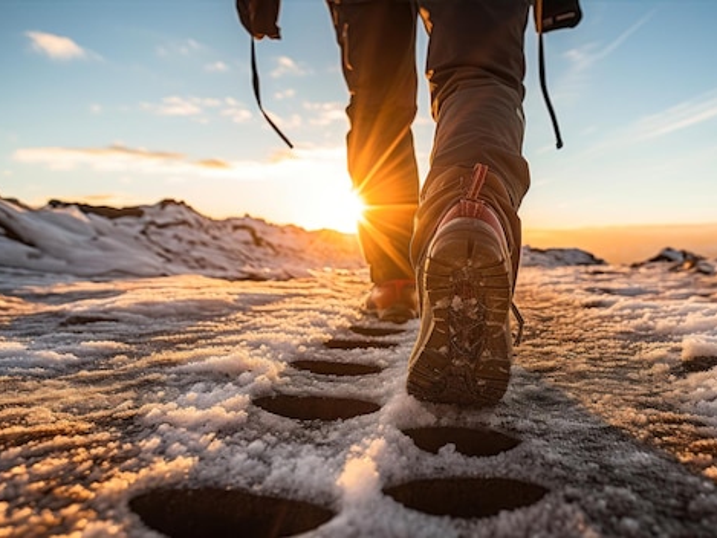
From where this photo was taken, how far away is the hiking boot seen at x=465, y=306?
61.3 cm
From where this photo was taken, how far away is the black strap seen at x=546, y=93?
86.6 cm
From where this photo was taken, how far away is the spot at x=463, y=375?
60.8 cm
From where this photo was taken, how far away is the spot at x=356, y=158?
122.1 cm
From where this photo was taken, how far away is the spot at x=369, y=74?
113.2 cm
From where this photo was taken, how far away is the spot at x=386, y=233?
124.4 cm
